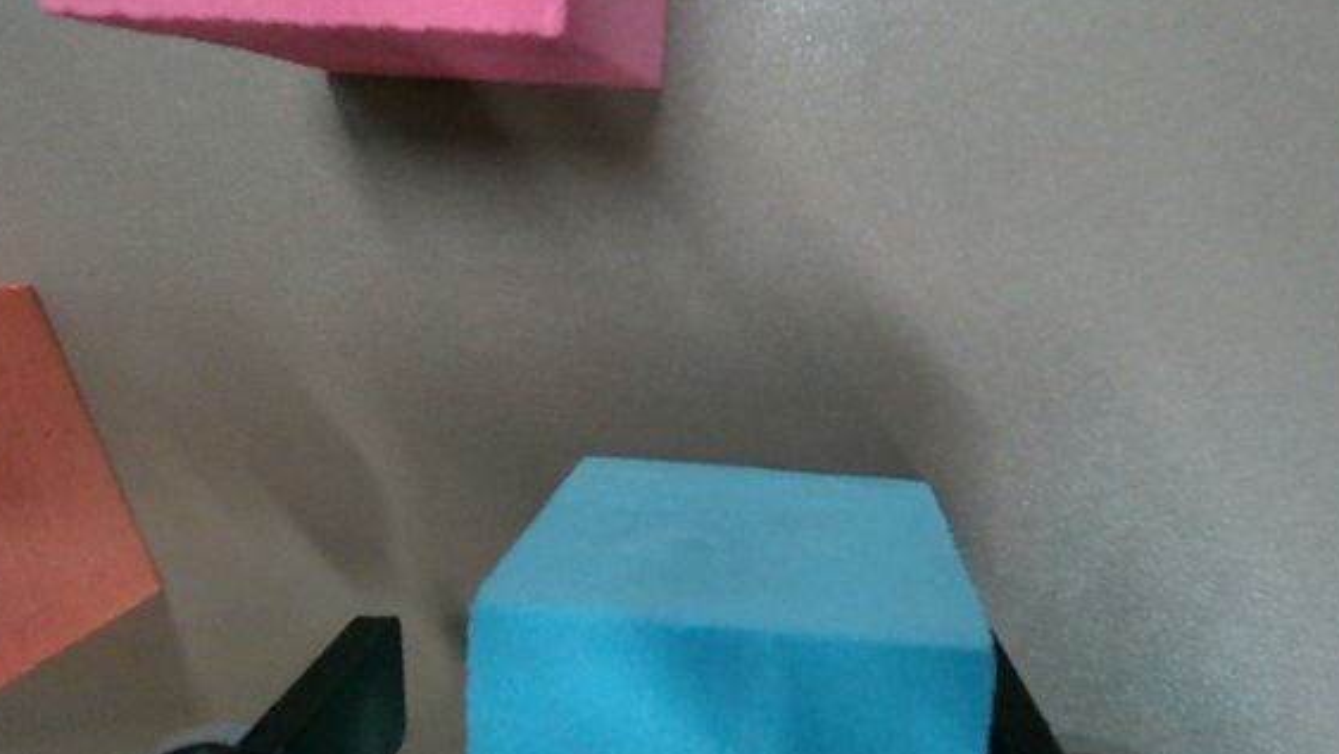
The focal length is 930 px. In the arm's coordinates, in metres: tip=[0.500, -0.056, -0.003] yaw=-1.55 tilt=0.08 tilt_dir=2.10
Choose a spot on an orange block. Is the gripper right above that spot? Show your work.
Orange block: pixel (36, 491)
Spot straight below the gripper: (678, 659)
Error right in the picture ≈ -0.107 m
Error up in the picture ≈ 0.037 m
Picture right, in the arm's axes = (cos(yaw), sin(yaw)) = (cos(-1.55), sin(-1.55)) = (0.021, -1.000)
Picture up, in the arm's axes = (-sin(yaw), cos(yaw)) = (1.000, 0.021)
Move = error right · picture right + error up · picture up = -0.107 · (0.021, -1.000) + 0.037 · (1.000, 0.021) = (0.035, 0.108) m
Goal = tip + move = (0.500, -0.056) + (0.035, 0.108) = (0.535, 0.052) m
Length of the move = √(0.035² + 0.108²) = 0.114 m
Lined up (within 0.02 m)? 0.114 ≥ 0.02, so no
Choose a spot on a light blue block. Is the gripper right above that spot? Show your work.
Light blue block: pixel (728, 671)
Spot straight below the gripper: (678, 659)
Error right in the picture ≈ 0.015 m
Error up in the picture ≈ 0.030 m
Picture right, in the arm's axes = (cos(yaw), sin(yaw)) = (cos(-1.55), sin(-1.55)) = (0.021, -1.000)
Picture up, in the arm's axes = (-sin(yaw), cos(yaw)) = (1.000, 0.021)
Move = error right · picture right + error up · picture up = 0.015 · (0.021, -1.000) + 0.030 · (1.000, 0.021) = (0.030, -0.014) m
Goal = tip + move = (0.500, -0.056) + (0.030, -0.014) = (0.530, -0.070) m
Length of the move = √(0.030² + (-0.014)²) = 0.033 m
Lined up (within 0.02 m)? 0.033 ≥ 0.02, so no
